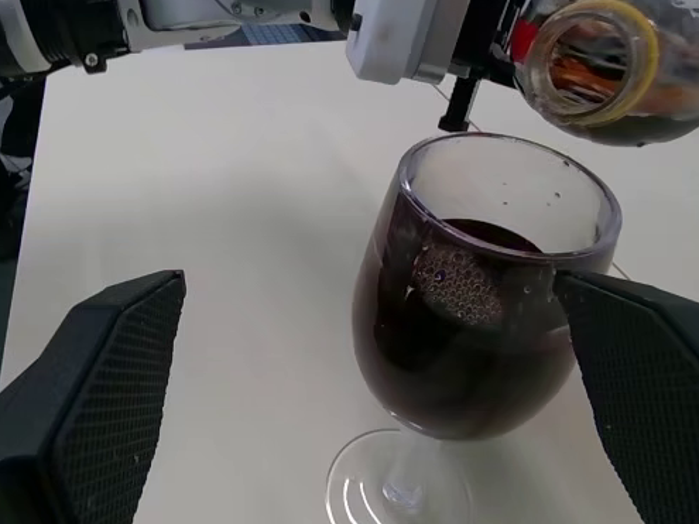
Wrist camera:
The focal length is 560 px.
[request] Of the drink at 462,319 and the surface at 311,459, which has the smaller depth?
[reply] That would be the drink at 462,319.
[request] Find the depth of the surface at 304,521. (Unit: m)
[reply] The surface at 304,521 sits about 0.277 m away.
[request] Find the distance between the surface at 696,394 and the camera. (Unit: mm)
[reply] I'd say 70 mm.
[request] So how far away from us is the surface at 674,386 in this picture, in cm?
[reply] Its depth is about 7.4 cm.
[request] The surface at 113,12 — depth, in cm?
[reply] I'd estimate 24.6 cm.
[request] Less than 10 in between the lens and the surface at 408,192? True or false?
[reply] true
